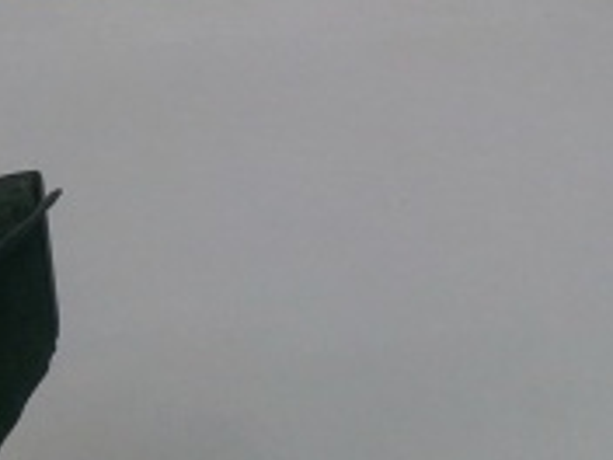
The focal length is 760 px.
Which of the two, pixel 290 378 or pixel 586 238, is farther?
pixel 586 238

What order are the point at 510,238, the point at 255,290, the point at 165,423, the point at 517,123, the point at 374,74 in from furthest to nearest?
the point at 374,74 → the point at 517,123 → the point at 510,238 → the point at 255,290 → the point at 165,423

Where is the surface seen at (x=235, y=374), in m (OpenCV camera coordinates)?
(-0.018, 0.036, 0.198)

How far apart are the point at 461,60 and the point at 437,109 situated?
5.2 cm

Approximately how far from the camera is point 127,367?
0.648 ft

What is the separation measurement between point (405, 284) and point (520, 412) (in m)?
0.05

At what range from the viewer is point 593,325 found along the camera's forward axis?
21.5cm

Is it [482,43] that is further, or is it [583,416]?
[482,43]

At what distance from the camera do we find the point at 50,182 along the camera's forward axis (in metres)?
0.26

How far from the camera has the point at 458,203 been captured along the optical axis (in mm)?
258

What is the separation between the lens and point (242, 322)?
8.31 inches

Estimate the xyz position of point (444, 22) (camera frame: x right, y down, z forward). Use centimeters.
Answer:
(7.1, -10.6, 37.9)

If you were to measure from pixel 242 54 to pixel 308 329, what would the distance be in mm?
171

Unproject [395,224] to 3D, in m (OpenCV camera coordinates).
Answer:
(0.029, -0.002, 0.248)

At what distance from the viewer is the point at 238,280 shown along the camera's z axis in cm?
22.4

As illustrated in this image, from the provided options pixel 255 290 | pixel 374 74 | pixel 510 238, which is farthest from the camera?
pixel 374 74

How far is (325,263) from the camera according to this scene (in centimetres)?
23.2

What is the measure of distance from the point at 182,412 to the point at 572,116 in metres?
0.21

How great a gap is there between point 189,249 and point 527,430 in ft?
0.36

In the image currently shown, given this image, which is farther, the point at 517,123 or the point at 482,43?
the point at 482,43

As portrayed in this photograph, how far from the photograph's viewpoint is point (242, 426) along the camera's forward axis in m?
0.18

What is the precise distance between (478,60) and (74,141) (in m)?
0.18

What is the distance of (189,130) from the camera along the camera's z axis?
0.29m
